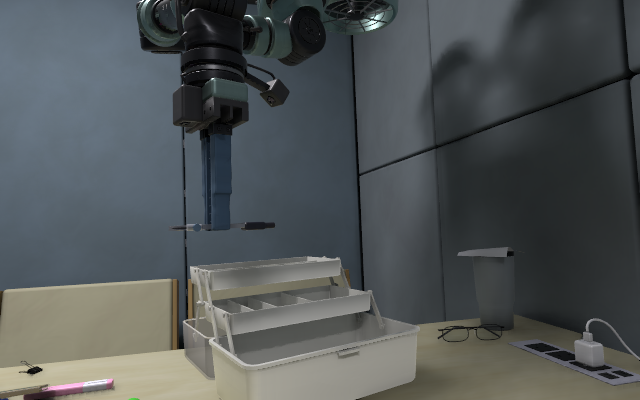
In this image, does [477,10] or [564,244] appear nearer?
[564,244]

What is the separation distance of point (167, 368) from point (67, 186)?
1475 millimetres

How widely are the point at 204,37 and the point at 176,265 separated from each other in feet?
5.589

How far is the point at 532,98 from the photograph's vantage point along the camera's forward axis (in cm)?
98.3

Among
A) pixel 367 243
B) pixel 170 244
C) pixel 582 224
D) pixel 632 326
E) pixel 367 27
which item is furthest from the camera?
pixel 367 243

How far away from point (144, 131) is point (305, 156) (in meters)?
0.782

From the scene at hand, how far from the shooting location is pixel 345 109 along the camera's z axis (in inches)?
87.04

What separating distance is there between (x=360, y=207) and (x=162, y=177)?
100.8 centimetres

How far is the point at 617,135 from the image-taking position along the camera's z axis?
0.777m

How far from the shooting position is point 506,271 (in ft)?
2.913

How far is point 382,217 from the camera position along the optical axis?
1.896 m

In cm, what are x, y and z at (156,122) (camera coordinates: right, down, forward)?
(-77.9, -36.9, 197.9)

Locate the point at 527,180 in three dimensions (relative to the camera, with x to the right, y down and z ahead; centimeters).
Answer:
(50.2, -4.7, 100.5)

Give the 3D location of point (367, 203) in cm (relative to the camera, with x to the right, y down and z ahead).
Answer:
(23.8, 1.8, 208.2)

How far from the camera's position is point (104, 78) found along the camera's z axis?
1.937 meters

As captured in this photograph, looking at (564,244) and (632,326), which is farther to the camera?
(564,244)

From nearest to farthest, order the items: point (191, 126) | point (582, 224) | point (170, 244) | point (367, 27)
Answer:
point (191, 126)
point (582, 224)
point (367, 27)
point (170, 244)

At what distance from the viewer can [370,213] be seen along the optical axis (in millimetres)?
2044

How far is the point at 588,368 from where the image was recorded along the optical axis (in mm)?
644

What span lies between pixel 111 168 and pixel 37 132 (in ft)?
1.126

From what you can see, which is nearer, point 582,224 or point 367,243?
point 582,224

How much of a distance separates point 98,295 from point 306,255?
938 millimetres

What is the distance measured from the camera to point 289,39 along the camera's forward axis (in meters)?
0.849
